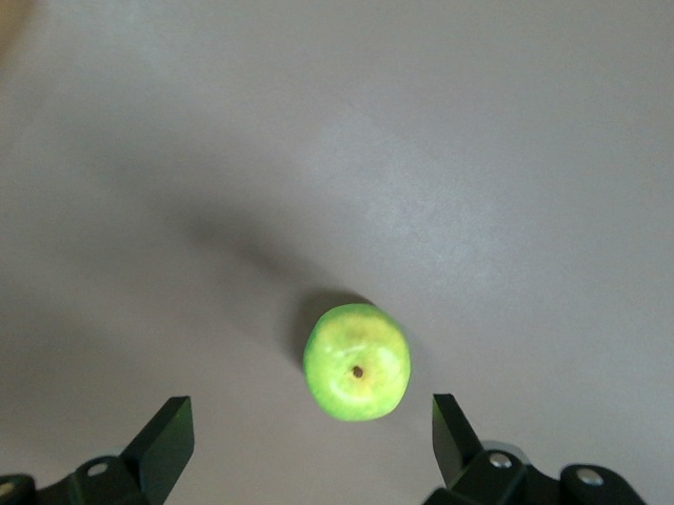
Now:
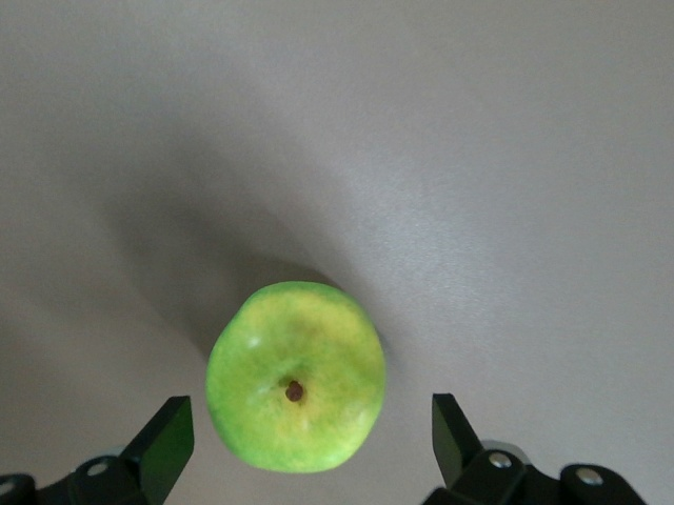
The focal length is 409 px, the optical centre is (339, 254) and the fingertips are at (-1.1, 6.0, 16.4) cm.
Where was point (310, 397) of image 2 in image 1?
[367, 373]
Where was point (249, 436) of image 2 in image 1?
[337, 402]
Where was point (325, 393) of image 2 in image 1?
[375, 370]
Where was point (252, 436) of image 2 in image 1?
[339, 402]
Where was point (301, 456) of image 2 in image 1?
[370, 407]
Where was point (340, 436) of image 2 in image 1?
[389, 392]
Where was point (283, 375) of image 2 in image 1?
[349, 364]
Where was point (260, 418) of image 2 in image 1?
[342, 391]
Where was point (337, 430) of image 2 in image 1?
[387, 389]
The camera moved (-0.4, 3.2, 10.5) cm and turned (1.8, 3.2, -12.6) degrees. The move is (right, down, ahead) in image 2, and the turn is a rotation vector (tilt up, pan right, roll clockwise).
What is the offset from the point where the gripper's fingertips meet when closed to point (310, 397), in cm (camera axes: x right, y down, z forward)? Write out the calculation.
In image 1: (367, 373)
Lens distortion: small
Corrected for the turn = (367, 373) rotated by (-1.8, -3.2, 12.6) degrees = (316, 388)
Shift in y = 388 − 397 = -9 px, too small to triangulate
Estimated depth ≈ 14.4 cm
Right of the camera = (x − centre x) × depth ÷ focal length = (310 − 339) × 14.4 ÷ 409 = -1.0 cm
Down from the camera = (y − centre y) × depth ÷ focal length = (397 − 254) × 14.4 ÷ 409 = 5.0 cm
Offset = (right, down, depth) − fingertips = (-1.0, 5.0, 14.4) − (-1.1, 6.0, 16.4) = (0.1, -1.0, -2.0) cm
Would closing now pinch that exact spot? maybe
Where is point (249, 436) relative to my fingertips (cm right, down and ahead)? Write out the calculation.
In image 1: (337, 402)
Lens distortion: small
Corrected for the turn = (337, 402) rotated by (-1.8, -3.2, 12.6) degrees = (280, 411)
Shift in x = 280 − 249 = 31 px
Pixels from centre = 280 − 339 = -59 px
Depth = (focal length × move right − pixels from centre × move ahead) ÷ shift = (409 × (-0.4) − (-59) × 10.5) ÷ 31 = (-163.6 − (-619.5)) ÷ 31 = 455.9 ÷ 31 = 14.7 cm
Right of the camera = (x − centre x) × depth ÷ focal length = (249 − 339) × 14.7 ÷ 409 = -3.2 cm
Down from the camera = (y − centre y) × depth ÷ focal length = (436 − 254) × 14.7 ÷ 409 = 6.5 cm
Offset = (right, down, depth) − fingertips = (-3.2, 6.5, 14.7) − (-1.1, 6.0, 16.4) = (-2.1, 0.5, -1.7) cm
Would closing now pinch that exact spot? maybe
